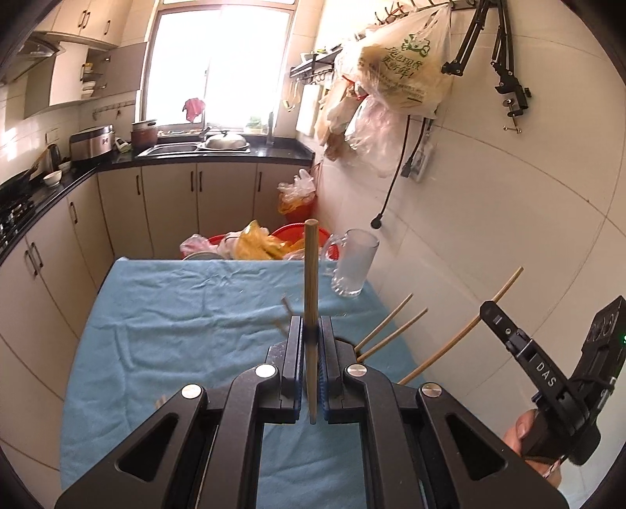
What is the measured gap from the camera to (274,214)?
155.5 cm

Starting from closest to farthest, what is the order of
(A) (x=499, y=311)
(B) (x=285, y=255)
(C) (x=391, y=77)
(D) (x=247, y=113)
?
1. (A) (x=499, y=311)
2. (C) (x=391, y=77)
3. (B) (x=285, y=255)
4. (D) (x=247, y=113)

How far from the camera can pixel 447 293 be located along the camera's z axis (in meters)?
0.51

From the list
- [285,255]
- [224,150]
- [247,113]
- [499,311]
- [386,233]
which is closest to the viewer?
[499,311]

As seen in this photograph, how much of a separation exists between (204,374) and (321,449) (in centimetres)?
23.0

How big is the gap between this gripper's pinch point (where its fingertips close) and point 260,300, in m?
0.41

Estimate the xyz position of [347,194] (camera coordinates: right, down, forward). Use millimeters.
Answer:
(157, -286, 1000)

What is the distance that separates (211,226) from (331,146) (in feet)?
3.09

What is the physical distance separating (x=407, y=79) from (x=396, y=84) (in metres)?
0.03

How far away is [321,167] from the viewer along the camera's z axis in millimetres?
1272

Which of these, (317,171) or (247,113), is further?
(247,113)

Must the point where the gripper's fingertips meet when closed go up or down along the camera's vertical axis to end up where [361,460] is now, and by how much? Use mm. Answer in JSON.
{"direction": "down", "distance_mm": 278}

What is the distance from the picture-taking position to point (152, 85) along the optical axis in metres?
1.22

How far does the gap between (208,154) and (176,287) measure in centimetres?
104.1

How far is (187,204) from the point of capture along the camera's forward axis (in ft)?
4.42

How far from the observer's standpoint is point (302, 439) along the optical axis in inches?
11.70

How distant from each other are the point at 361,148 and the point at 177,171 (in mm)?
1110

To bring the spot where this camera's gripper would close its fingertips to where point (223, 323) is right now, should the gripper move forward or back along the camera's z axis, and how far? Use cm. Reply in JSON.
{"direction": "forward", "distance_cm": 31.9}

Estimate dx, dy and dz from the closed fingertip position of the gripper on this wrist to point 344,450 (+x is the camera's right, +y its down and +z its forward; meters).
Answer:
(0.053, 0.262, 0.159)

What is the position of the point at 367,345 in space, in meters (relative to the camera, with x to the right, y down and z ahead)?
(0.119, 0.178, 0.474)

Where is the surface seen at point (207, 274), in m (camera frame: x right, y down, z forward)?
(-0.254, 0.033, 0.553)

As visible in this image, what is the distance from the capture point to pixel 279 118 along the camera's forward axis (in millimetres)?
1626

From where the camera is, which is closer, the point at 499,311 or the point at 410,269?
the point at 499,311

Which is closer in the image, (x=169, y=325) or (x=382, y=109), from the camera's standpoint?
(x=169, y=325)

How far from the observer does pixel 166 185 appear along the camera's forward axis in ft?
4.02

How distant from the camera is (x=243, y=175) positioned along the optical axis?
134.9 centimetres

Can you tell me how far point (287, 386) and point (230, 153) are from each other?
4.867ft
